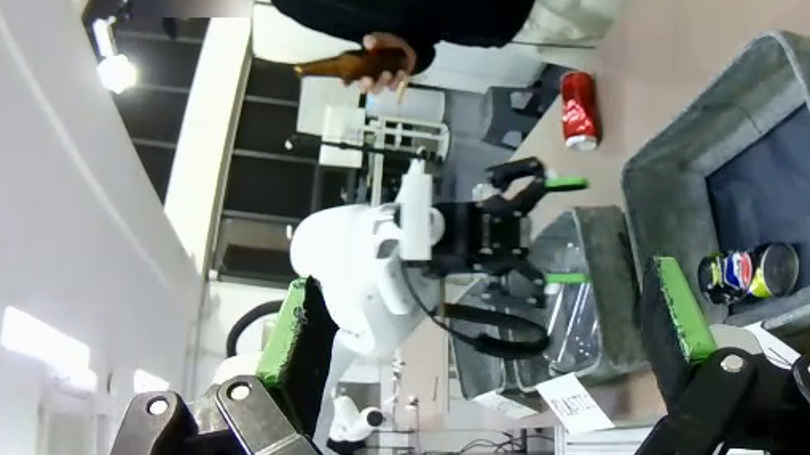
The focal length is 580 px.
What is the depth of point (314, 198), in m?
6.33
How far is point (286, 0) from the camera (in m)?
1.02
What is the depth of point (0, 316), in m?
1.74
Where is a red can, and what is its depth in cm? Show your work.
Position in the image: (578, 109)
Edge pixels: (578, 72), (582, 148)
Size in the image = sqrt((582 - 578)^2 + (148 - 72)^2) = 76 px
True size: about 12.7 cm
Depth = focal length * true size / size in the image = 580 * 12.7 / 76 = 96.9 cm
